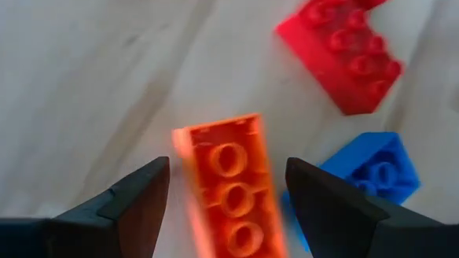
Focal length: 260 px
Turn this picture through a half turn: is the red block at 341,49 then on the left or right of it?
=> left
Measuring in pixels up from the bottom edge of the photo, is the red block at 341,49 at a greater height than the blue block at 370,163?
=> yes
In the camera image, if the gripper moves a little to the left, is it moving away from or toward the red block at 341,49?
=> away from
